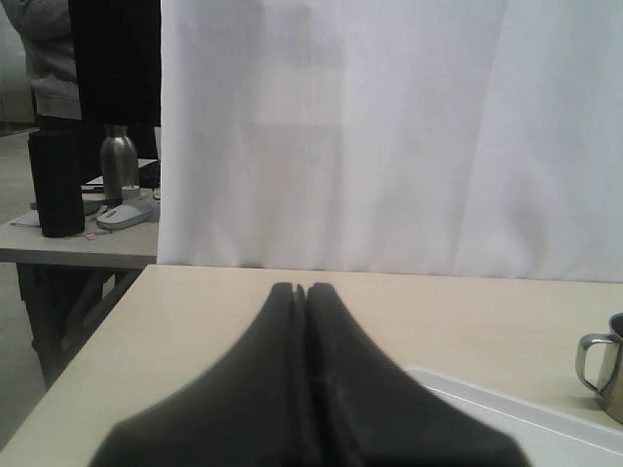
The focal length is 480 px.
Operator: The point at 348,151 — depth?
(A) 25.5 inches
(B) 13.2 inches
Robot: A
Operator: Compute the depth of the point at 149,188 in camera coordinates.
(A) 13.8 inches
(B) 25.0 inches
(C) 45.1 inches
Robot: C
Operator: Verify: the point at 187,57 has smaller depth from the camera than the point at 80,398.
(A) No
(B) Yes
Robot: A
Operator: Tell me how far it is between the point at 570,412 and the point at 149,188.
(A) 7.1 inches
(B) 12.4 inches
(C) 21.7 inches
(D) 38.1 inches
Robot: D
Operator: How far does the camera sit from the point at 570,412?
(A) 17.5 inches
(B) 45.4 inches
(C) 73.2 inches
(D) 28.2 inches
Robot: A
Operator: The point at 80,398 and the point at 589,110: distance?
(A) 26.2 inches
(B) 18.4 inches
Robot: A
